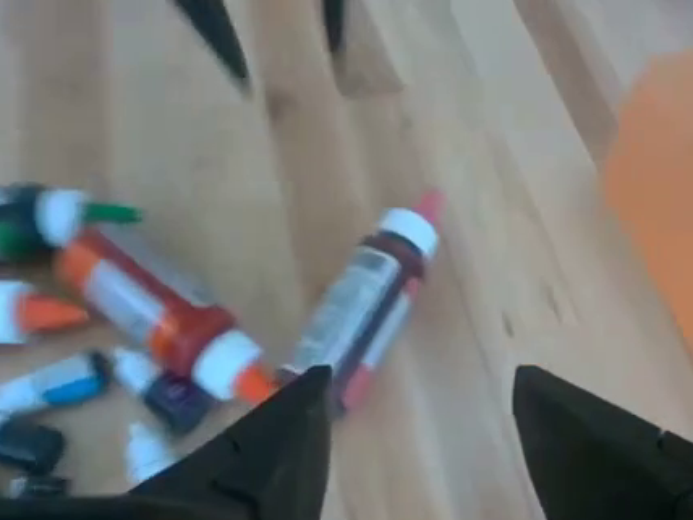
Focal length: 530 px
Prompt: How far would my fingertips travel in a straight line to get to the pink-tipped bottle seen at (371, 305)? I need it in metres. Number only.
Response: 0.113

